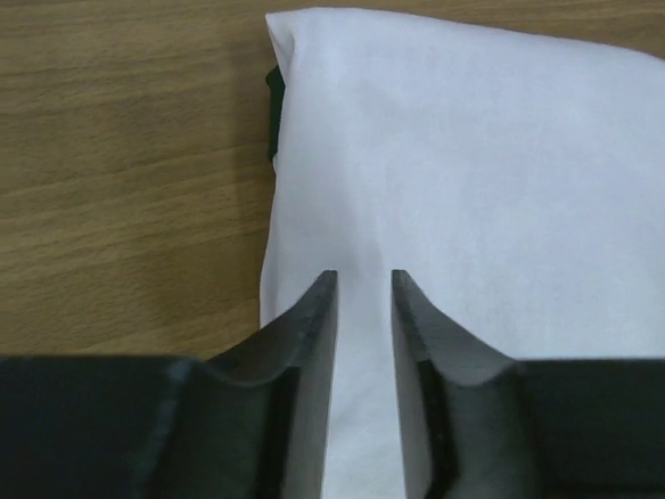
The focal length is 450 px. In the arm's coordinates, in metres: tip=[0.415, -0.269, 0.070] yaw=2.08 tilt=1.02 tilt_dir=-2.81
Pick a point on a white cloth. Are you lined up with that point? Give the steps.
White cloth: at (490, 180)
Where the gripper would land if it went straight down: (345, 281)
Gap right in the image ≈ 0.063 m
Gap up in the image ≈ 0.043 m
Image right, in the arm's axes = (cos(yaw), sin(yaw)) = (cos(2.08), sin(2.08)) = (-0.487, 0.873)
Image up, in the arm's axes = (-sin(yaw), cos(yaw)) = (-0.873, -0.487)
Move = gap right · image right + gap up · image up = 0.063 · (-0.487, 0.873) + 0.043 · (-0.873, -0.487) = (-0.068, 0.034) m
Goal = tip + move = (0.415, -0.269) + (-0.068, 0.034) = (0.347, -0.235) m
Length of the move = √((-0.068)² + 0.034²) = 0.076 m
Lined up (within 0.02 m)? 0.076 ≥ 0.02, so no
